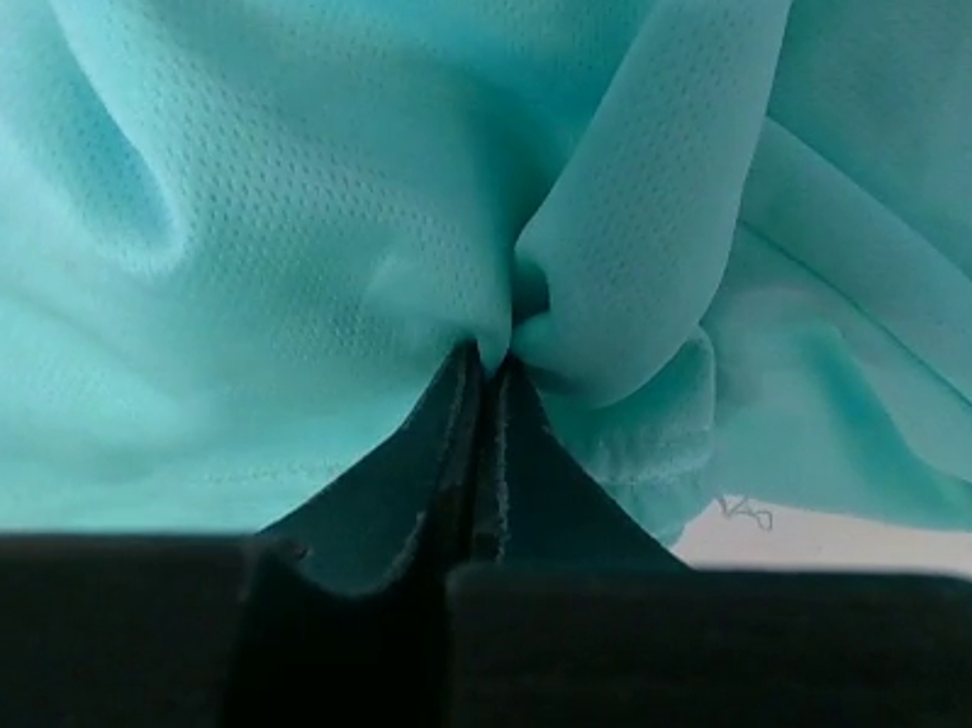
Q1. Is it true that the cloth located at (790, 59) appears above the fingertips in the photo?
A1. Yes.

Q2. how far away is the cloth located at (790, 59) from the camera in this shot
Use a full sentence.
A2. Looking through the camera, the cloth located at (790, 59) is about 13.7 cm away.

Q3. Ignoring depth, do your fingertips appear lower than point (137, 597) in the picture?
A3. No.

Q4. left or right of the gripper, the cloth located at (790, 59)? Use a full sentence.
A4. Measured against the claw, the cloth located at (790, 59) lies right.

